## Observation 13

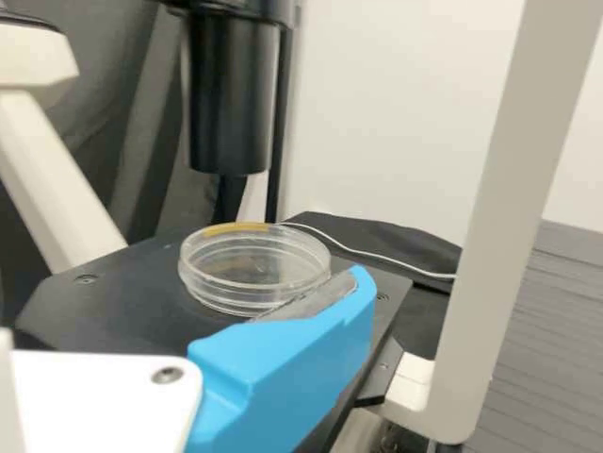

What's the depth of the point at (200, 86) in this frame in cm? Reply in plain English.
The point at (200, 86) lies at roughly 17.9 centimetres from the camera.
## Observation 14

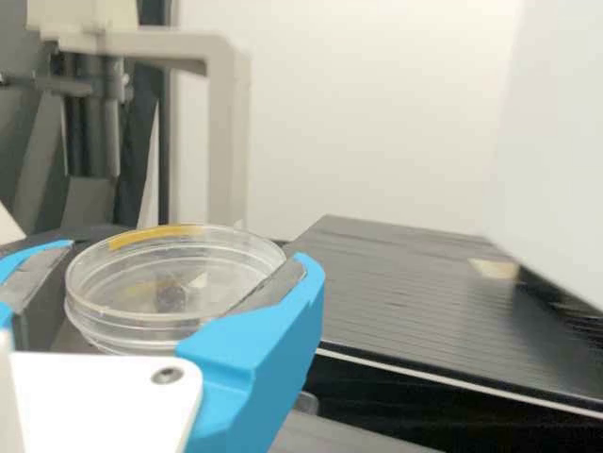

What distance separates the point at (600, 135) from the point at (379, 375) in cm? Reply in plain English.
The real-world distance between the point at (600, 135) and the point at (379, 375) is approximately 24.6 centimetres.
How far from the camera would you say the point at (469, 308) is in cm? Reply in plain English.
The picture puts the point at (469, 308) at a depth of 39.5 centimetres.
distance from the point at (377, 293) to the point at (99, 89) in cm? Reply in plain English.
The point at (377, 293) and the point at (99, 89) sit about 30.5 centimetres from each other.
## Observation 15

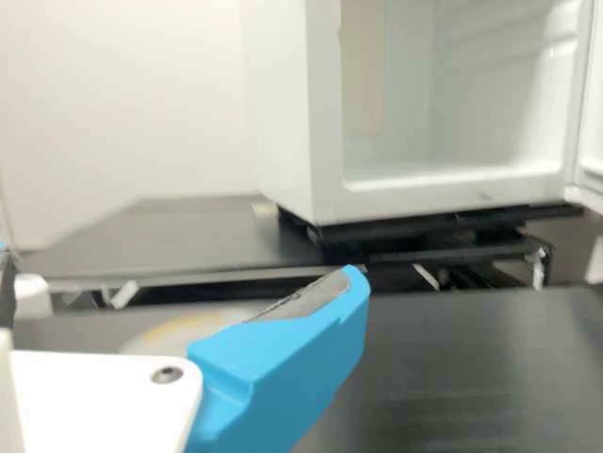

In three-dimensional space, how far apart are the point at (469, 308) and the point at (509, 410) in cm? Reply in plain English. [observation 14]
The estimated distance from the point at (509, 410) to the point at (469, 308) is 13.6 centimetres.
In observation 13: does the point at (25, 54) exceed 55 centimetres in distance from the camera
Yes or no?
no
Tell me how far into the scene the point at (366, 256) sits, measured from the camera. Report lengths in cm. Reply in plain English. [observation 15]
The distance between the lens and the point at (366, 256) is 40.2 centimetres.
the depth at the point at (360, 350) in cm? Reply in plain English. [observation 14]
The point at (360, 350) lies at roughly 30.0 centimetres from the camera.
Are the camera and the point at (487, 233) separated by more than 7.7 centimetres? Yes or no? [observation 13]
yes
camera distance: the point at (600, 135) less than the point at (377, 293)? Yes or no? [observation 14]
yes
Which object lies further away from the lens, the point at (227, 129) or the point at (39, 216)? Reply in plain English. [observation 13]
Measured from the camera, the farther of the point at (227, 129) and the point at (39, 216) is the point at (39, 216).
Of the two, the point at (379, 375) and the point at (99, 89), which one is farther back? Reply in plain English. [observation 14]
Depth comparison of the point at (379, 375) and the point at (99, 89): the farther is the point at (99, 89).
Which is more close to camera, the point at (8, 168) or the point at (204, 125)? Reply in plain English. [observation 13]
Of the point at (8, 168) and the point at (204, 125), the one in front from the camera's view is the point at (204, 125).
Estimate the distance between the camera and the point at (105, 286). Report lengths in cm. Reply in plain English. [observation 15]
Relative to the camera, the point at (105, 286) sits at a depth of 38.7 centimetres.
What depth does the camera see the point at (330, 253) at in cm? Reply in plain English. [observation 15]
From the look of it, the point at (330, 253) is 41.3 centimetres from the camera.
